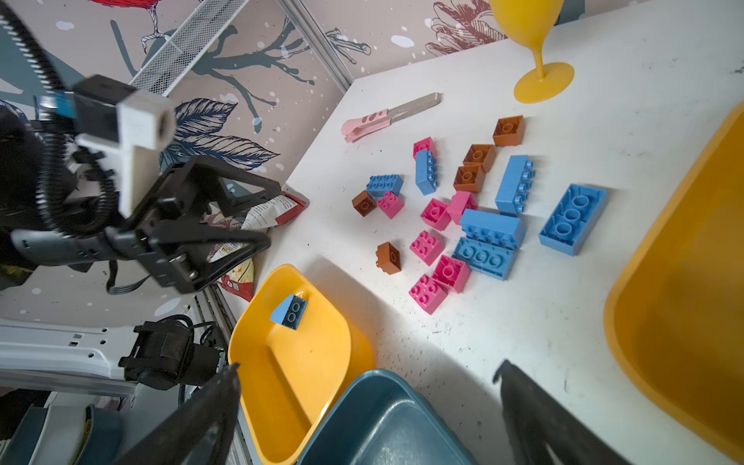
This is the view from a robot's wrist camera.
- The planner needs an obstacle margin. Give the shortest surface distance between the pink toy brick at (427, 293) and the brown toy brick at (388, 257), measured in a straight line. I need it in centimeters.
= 4.4
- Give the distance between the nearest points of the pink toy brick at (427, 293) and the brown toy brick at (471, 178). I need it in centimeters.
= 12.1
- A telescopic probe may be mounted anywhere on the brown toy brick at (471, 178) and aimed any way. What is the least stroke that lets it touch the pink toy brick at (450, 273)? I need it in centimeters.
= 9.3
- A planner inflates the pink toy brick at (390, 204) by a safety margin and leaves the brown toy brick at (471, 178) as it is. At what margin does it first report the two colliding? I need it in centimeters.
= 9.1
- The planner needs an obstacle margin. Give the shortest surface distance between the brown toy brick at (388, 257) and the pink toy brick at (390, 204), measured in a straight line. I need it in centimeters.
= 6.4
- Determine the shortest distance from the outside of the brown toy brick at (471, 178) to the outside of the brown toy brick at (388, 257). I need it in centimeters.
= 11.4
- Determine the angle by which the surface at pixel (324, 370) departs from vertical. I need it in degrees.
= 89
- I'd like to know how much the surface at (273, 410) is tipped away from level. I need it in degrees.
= 79
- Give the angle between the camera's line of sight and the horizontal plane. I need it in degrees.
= 42
